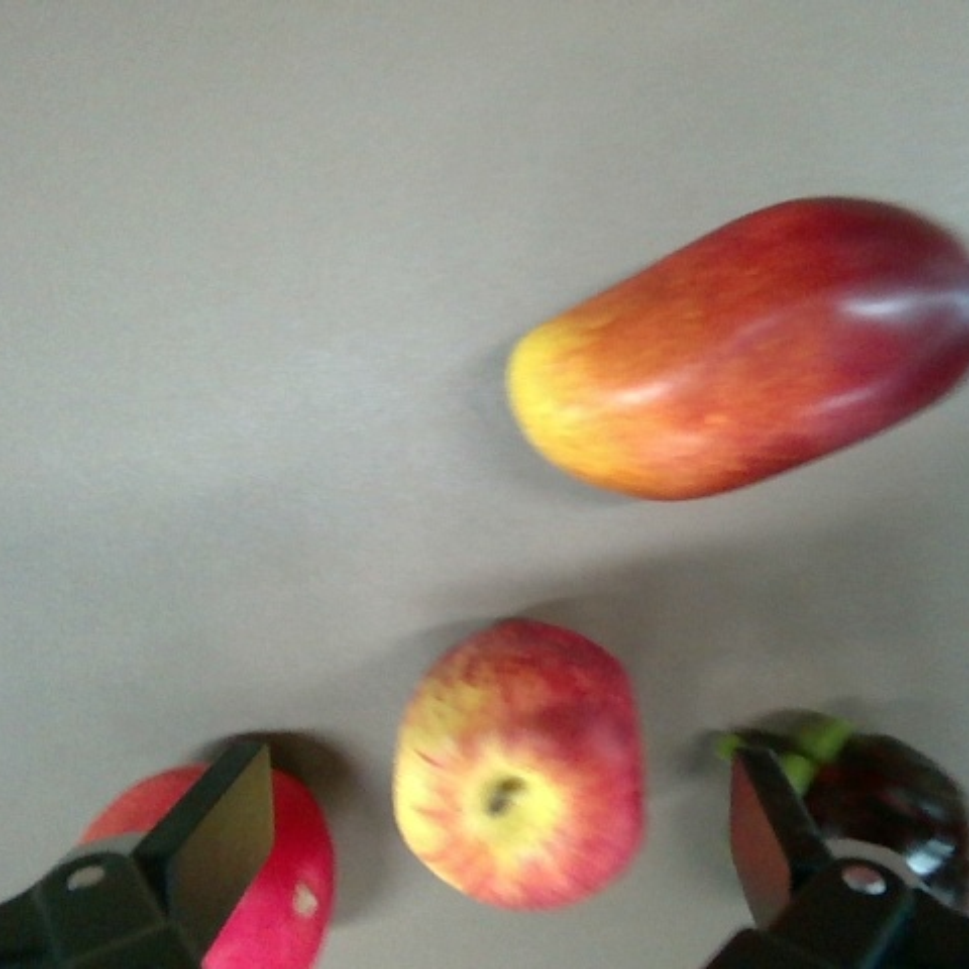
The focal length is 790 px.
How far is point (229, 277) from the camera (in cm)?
24.3
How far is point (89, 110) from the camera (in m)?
0.24
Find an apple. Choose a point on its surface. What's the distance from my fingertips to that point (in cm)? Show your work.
Where the fingertips would meet: pixel (500, 789), depth ≈ 16.4 cm
Apple: pixel (517, 747), depth ≈ 19.3 cm
Forward = object depth - fingertip depth = 19.3 - 16.4 = 2.9 cm
Right of the fingertips ≈ 0.2 cm
Down from the fingertips ≈ 0.1 cm
Straight-line distance = sqrt(forward^2 + right^2 + down^2) = sqrt(2.9^2 + 0.2^2 + 0.1^2) = 2.9 cm
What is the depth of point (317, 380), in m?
0.24
